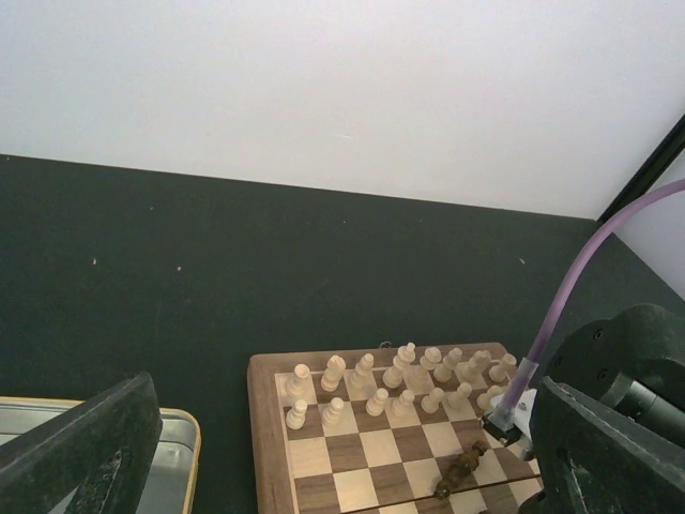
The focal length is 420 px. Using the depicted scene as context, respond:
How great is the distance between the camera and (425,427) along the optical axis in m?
0.375

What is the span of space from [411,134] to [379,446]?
0.495 m

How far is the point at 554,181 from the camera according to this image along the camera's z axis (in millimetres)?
825

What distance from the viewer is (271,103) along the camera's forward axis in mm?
596

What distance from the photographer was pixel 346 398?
37.7 centimetres

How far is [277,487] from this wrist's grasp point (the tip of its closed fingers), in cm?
25.4

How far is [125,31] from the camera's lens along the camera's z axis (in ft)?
1.630

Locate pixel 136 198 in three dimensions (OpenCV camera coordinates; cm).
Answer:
(-27.1, -8.0, 54.3)

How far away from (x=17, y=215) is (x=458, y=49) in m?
0.606

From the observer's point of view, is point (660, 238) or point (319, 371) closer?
point (319, 371)

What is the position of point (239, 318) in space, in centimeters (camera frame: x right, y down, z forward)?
(-11.1, 6.2, 44.2)

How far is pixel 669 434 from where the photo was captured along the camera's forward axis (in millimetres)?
171

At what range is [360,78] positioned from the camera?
1.968ft

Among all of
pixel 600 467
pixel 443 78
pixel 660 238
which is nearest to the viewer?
pixel 600 467

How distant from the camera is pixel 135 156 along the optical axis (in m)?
0.604

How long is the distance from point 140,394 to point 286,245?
0.467 metres

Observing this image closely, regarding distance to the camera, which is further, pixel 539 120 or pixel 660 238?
pixel 660 238

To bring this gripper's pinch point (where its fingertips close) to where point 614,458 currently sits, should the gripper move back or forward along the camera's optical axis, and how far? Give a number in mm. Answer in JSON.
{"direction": "back", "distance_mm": 29}

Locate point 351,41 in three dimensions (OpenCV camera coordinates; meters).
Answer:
(0.010, -0.295, 0.562)

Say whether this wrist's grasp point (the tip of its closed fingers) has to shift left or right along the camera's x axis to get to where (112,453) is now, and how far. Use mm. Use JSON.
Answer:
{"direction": "left", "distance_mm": 44}

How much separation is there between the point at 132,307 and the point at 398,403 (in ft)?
0.903

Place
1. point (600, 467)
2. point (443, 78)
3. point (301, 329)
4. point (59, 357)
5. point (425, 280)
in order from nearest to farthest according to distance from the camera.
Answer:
point (600, 467) → point (59, 357) → point (301, 329) → point (425, 280) → point (443, 78)

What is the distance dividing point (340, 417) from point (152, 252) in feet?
0.940

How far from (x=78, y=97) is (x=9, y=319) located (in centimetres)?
31.0

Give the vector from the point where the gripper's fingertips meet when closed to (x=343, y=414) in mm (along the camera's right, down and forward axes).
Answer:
(-2, 102, 269)

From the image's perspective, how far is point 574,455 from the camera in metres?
0.078

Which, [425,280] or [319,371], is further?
[425,280]
